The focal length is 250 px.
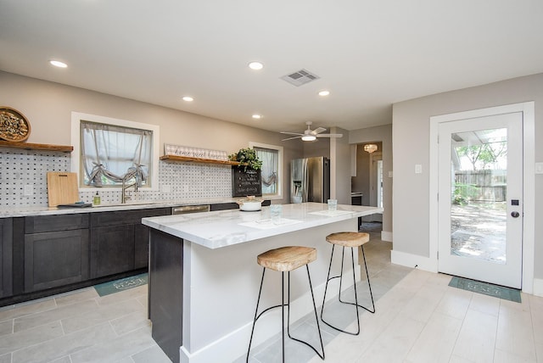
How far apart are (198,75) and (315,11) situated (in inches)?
62.3

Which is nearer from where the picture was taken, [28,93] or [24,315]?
[24,315]

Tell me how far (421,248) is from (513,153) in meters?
1.59

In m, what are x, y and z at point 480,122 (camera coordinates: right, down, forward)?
(2.65, -0.75, 3.14)

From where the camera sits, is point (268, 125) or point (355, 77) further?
point (268, 125)

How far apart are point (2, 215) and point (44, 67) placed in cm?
160

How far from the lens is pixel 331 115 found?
4.55 metres

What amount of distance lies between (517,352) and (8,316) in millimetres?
4207

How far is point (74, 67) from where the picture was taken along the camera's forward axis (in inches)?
106

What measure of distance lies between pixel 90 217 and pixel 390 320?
3326 mm

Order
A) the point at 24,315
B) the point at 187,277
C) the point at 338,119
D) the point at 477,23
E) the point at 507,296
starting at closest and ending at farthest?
the point at 187,277, the point at 477,23, the point at 24,315, the point at 507,296, the point at 338,119

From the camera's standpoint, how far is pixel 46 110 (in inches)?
119

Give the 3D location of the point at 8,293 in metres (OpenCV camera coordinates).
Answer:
(-2.56, 1.09, 2.42)

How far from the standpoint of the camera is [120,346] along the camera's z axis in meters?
1.86

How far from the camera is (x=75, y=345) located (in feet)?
6.14

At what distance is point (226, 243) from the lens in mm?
1291

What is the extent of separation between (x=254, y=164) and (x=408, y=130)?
9.11 feet

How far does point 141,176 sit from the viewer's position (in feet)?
12.5

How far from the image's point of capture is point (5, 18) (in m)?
1.88

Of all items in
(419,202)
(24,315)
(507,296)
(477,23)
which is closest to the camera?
(477,23)

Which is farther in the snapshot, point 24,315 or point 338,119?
point 338,119

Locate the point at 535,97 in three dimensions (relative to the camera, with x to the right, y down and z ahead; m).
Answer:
(2.98, -0.95, 2.80)

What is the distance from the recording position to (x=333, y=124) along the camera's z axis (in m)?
5.16
